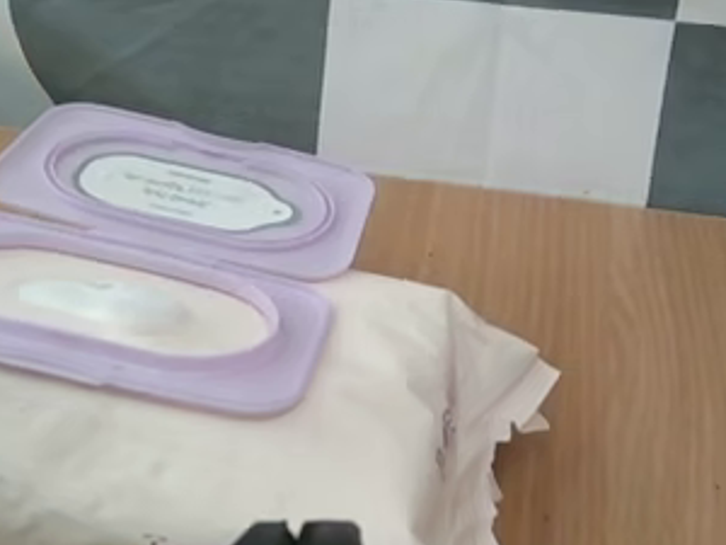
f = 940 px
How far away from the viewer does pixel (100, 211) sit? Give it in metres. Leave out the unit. 0.277
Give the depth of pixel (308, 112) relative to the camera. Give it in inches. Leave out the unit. 17.9
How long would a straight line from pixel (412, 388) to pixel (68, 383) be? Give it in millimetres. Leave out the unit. 78
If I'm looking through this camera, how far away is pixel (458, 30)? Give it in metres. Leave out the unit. 0.431
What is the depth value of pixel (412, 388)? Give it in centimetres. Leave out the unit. 22.4
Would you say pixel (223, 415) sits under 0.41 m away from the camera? yep
